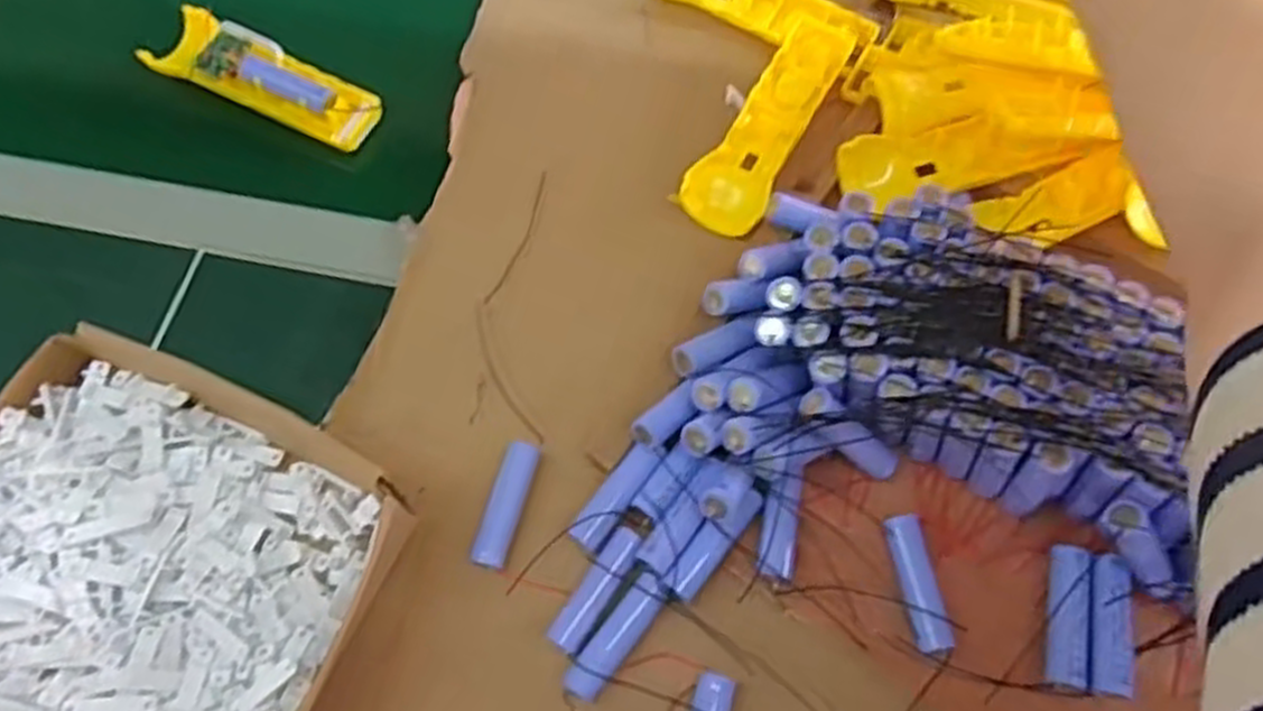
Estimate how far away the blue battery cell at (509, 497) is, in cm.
47.7
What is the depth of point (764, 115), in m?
0.577
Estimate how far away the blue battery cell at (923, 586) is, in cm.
45.4
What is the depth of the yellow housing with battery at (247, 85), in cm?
61.6
